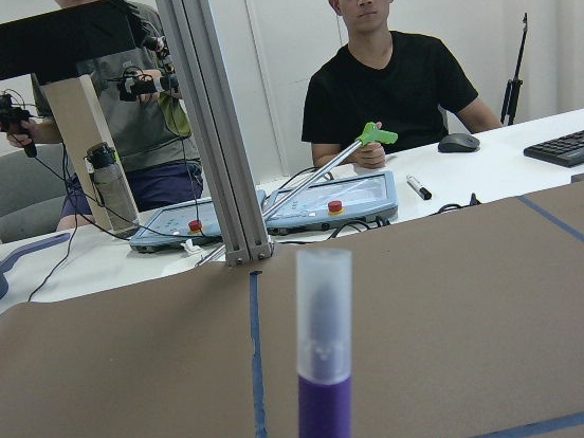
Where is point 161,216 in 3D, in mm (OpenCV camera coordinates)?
(-334, -7, 1243)

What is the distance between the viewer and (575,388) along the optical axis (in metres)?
0.386

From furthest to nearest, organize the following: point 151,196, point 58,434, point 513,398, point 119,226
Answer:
point 151,196, point 119,226, point 58,434, point 513,398

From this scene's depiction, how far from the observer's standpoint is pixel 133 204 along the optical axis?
4.186ft

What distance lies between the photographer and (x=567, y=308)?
0.479 m

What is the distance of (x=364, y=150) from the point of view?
130.9 centimetres

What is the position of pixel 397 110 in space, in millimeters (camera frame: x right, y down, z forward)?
(332, -342, 1561)

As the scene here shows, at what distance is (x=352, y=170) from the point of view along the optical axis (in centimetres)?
133.1

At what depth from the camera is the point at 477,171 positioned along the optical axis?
1149 millimetres

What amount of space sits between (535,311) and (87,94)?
1119mm

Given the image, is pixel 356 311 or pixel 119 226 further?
pixel 119 226

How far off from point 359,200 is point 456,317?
1.888 ft

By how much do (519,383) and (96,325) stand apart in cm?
50.6

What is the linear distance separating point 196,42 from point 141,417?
42.4 cm

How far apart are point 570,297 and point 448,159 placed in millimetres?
831

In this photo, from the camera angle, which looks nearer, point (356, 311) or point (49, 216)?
point (356, 311)

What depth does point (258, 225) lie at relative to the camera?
681mm

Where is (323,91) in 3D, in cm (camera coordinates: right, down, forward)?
(9.9, -40.8, 157.8)

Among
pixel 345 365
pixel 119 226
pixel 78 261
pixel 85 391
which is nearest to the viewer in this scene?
pixel 345 365

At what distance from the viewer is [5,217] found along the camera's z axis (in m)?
2.171

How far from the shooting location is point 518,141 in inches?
50.93

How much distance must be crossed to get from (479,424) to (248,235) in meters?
0.396

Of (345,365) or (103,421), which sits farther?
(103,421)
